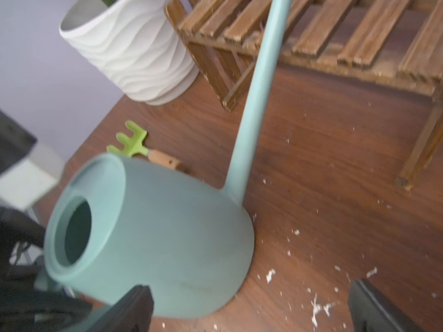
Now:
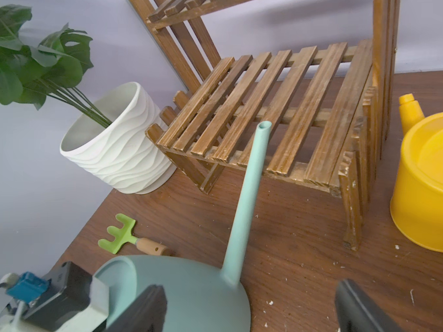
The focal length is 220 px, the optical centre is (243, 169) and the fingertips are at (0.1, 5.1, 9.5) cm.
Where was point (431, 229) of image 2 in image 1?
out of view
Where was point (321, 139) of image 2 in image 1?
[430, 18]
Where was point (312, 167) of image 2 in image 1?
[414, 54]
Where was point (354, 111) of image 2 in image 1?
out of view
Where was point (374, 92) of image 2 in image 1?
out of view
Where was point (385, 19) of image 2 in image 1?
out of view
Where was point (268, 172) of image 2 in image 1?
[336, 62]
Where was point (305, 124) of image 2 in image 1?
out of view
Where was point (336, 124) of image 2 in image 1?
out of view
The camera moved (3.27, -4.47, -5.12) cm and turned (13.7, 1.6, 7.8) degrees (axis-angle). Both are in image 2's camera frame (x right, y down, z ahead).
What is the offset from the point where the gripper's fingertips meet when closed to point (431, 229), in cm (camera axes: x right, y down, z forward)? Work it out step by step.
In image 1: out of view, so can't triangulate
Depth ~ 22.9 cm
Right of the camera ~ 19.5 cm
Down from the camera ~ 5.9 cm
From the fingertips = (right, down, depth) - fingertips = (19.5, 5.9, 22.9) - (0.1, 5.1, 9.5) = (19.4, 0.8, 13.4) cm
Is that point where the fingertips would close? no
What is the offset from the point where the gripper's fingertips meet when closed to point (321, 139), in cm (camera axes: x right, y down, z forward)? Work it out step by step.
In image 1: (430, 18)
Lens distortion: small
Corrected for the turn = (430, 18) rotated by (-13.7, -1.6, -7.8) degrees = (381, 69)
Shift in y = 69 - 139 = -70 px
Pixels from centre = 69 - 169 = -100 px
Depth = (focal length * move down - pixels from centre * move ahead) / shift = (220 * (-4.47) - (-100) * (-5.12)) / (-70) = (-983.4 - 512) / (-70) = -1495.4 / (-70) = 21.4 cm
Right of the camera ~ 7.6 cm
Down from the camera ~ -2.7 cm
From the fingertips = (right, down, depth) - fingertips = (7.6, -2.7, 21.4) - (0.1, 5.1, 9.5) = (7.5, -7.8, 11.9) cm
Is that point where the fingertips would close? no
